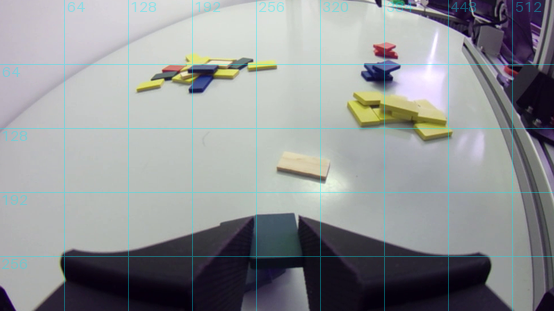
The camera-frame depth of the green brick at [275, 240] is 13.6 cm.
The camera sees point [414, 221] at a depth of 16.1 cm.
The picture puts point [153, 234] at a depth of 16.5 cm.
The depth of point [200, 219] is 17.4 cm.
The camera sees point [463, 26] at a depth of 102.1 cm.
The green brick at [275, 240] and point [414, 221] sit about 10.2 cm from each other.
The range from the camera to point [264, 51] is 42.6 cm.
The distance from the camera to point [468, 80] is 34.2 cm.
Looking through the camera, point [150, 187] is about 19.9 cm away.
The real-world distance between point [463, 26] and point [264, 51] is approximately 132.4 cm.
